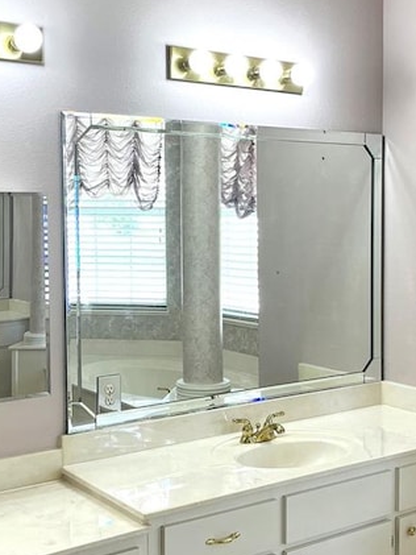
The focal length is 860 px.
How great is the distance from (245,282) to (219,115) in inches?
23.4

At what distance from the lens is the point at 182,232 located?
2.87 metres

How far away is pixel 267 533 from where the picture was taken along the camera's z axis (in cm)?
246

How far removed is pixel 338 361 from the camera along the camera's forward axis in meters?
3.31

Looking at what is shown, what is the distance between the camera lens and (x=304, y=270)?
3.21 m

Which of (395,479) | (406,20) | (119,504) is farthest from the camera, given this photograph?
(406,20)

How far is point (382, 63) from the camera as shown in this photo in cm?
337

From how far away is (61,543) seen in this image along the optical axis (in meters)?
2.15

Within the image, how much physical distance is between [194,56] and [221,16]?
0.70 ft

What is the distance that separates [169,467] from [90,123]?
1.08 metres

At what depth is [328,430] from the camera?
3038mm

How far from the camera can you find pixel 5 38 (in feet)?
8.08

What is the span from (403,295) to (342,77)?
0.88 meters

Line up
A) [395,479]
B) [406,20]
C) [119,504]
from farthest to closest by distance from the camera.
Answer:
[406,20]
[395,479]
[119,504]

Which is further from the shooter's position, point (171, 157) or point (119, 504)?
point (171, 157)

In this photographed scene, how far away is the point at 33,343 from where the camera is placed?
2.57 metres

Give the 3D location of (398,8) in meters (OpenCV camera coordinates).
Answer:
(0.74, -1.05, 3.29)

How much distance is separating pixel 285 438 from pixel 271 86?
1234 millimetres

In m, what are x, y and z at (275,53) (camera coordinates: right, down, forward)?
(0.24, -0.81, 3.07)

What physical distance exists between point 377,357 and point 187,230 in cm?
103

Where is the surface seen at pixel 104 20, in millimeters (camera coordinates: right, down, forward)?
(-321, -798, 2656)

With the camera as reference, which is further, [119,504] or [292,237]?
[292,237]

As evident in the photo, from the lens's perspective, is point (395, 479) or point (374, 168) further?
point (374, 168)
